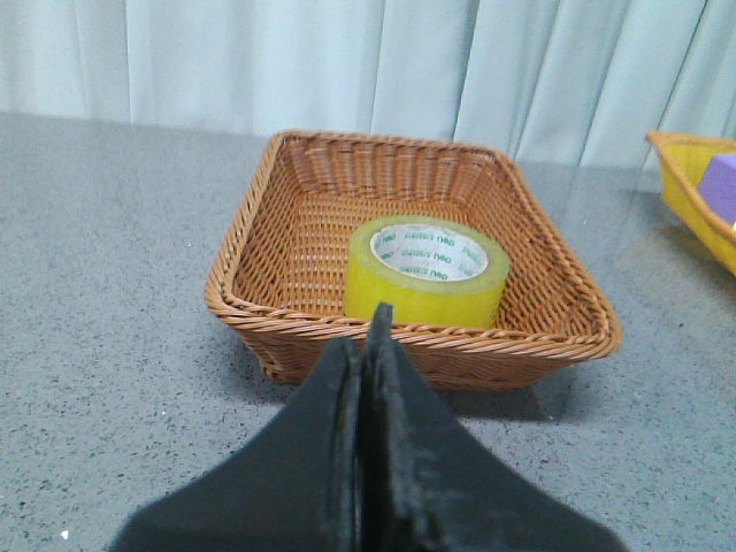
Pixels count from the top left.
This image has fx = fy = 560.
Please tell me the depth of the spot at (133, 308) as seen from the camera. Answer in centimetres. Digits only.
40.3
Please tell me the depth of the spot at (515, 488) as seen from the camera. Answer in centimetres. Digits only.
6.3
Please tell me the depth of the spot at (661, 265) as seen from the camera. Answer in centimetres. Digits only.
54.6
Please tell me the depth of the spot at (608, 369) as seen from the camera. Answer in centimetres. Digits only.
39.8
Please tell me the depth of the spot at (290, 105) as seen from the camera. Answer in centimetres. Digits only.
76.0
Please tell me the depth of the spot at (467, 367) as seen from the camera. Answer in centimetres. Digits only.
33.0
